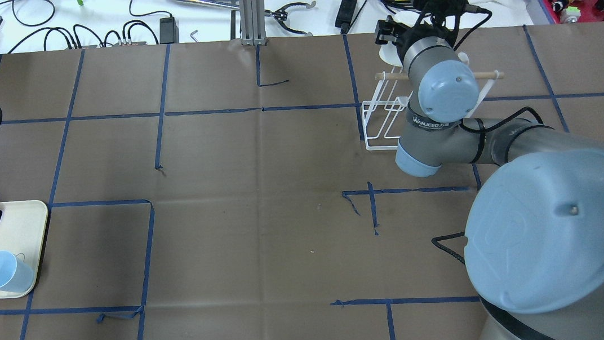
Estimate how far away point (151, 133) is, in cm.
97.5
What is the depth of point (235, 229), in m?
0.858
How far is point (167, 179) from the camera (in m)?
0.915
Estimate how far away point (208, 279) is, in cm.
81.1
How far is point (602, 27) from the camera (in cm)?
104.3
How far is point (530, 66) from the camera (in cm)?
98.7
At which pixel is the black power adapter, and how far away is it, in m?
(169, 31), 1.205 m
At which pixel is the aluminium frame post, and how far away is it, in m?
(252, 12), 0.970 m
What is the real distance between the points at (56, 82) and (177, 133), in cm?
38.3
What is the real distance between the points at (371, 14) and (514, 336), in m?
1.135
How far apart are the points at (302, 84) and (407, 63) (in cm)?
38.9
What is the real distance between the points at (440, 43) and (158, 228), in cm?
63.9
